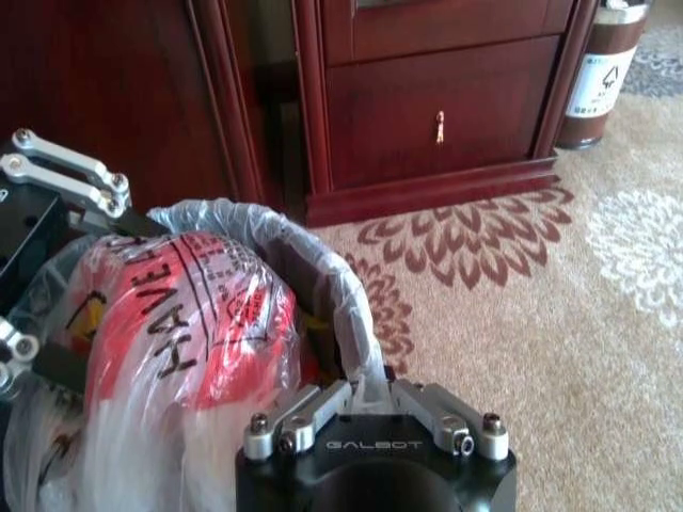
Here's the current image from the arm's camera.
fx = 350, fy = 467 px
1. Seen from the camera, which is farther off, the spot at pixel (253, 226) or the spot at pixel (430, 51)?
spot at pixel (430, 51)
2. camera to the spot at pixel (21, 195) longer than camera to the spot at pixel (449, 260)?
No
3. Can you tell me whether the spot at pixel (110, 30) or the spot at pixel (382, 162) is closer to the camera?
spot at pixel (110, 30)
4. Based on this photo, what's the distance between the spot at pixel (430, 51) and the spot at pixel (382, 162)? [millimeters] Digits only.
199
